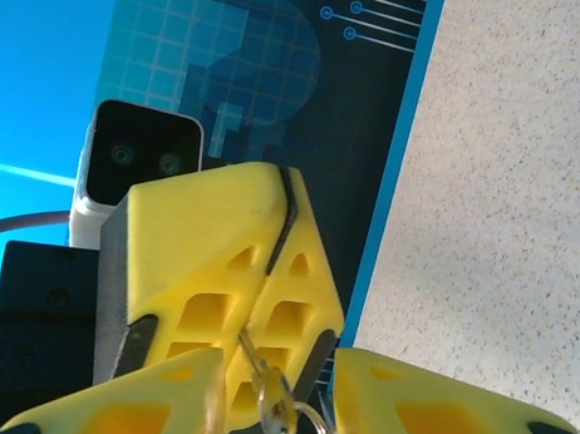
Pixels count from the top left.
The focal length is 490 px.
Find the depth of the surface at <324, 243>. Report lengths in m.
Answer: 0.720m.
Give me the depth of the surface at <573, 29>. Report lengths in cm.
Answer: 36.9cm.
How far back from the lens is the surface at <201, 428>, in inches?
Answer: 2.9in.
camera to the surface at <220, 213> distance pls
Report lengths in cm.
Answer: 9.9cm.
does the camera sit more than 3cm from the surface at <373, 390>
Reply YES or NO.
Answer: YES.
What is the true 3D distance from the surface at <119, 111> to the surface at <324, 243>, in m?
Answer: 0.561m.
